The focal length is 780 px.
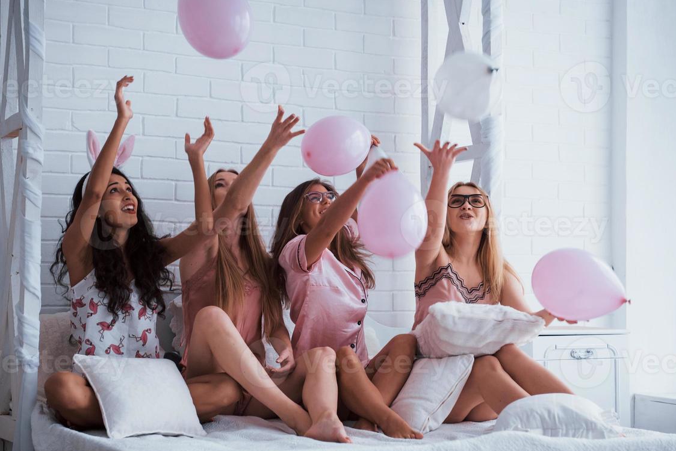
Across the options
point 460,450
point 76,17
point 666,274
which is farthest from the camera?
point 666,274

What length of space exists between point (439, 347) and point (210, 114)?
1334 millimetres

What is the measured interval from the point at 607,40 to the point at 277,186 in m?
1.68

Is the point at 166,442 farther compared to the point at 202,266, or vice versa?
the point at 202,266

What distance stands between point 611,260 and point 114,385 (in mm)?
2376

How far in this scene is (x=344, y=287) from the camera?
2514 millimetres

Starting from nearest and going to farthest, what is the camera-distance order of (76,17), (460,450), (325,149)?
1. (460,450)
2. (325,149)
3. (76,17)

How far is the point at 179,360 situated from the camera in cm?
240

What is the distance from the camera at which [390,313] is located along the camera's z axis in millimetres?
3189

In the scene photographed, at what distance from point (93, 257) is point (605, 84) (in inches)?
94.6

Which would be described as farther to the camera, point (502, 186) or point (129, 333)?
point (502, 186)

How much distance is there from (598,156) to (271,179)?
151 cm

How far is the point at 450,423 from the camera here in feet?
7.29

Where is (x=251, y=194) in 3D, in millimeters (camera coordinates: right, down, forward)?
(-255, -91, 2315)

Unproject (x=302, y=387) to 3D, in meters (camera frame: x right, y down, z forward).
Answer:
(-0.10, 0.46, 2.20)

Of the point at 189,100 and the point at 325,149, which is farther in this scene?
the point at 189,100

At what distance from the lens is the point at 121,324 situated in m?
2.34

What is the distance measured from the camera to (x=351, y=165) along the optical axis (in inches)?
87.4

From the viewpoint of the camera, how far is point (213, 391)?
2105 mm

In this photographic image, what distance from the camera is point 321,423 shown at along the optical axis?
186 cm

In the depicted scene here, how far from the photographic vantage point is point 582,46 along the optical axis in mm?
3546

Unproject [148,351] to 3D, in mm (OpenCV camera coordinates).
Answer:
(-577, 384, 2367)

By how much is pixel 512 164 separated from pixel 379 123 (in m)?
0.62
